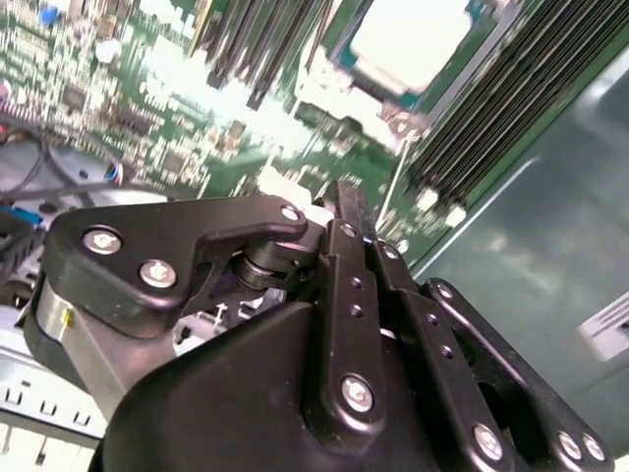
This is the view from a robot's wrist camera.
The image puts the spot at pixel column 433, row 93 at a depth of 20 cm.
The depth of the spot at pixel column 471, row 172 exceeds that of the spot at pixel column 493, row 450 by 15 cm.
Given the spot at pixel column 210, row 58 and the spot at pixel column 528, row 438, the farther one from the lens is the spot at pixel column 210, row 58.
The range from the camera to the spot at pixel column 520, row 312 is 17 cm.
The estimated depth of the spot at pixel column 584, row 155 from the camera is 18 cm.
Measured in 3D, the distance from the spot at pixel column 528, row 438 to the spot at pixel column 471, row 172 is 16 cm.
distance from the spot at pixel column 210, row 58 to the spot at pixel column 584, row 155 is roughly 18 cm
